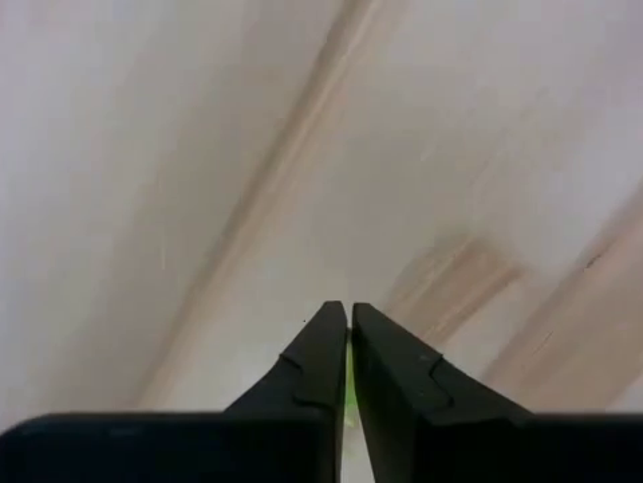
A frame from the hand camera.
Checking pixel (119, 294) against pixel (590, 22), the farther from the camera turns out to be pixel (119, 294).
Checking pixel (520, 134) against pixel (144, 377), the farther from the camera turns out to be pixel (144, 377).
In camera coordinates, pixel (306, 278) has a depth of 14.3 cm.
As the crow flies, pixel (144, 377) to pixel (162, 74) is 10.4 cm.
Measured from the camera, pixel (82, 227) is 14.2 cm away.
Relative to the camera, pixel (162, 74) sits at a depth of 13.0 cm.
